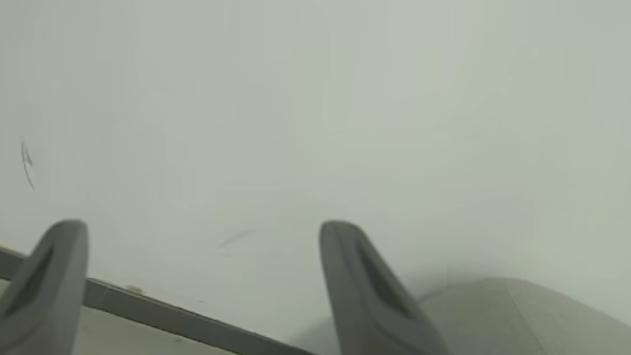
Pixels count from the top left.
the camera and the spot at pixel (147, 265) more than 10 inches apart?
A. Yes
B. No
A
From this vantage point, how far off is the spot at pixel (373, 125)?
A. 52.4 inches
B. 26.0 inches
C. 12.9 inches
B
The spot at pixel (174, 349) closer than the spot at pixel (514, 41)?
A. Yes
B. No
B
Say how far the spot at pixel (174, 349) is from the spot at pixel (369, 84).
A. 26.5 inches
B. 17.3 inches
B
Guess how far the spot at pixel (145, 258) is from the lens.
A. 28.1 inches
B. 18.1 inches
A
What's the distance from my viewpoint to the spot at pixel (495, 176)?
A. 14.0 inches
B. 29.0 inches
B
Less than 51 inches from the camera: is that where the spot at pixel (369, 84) is?
A. No
B. Yes
B
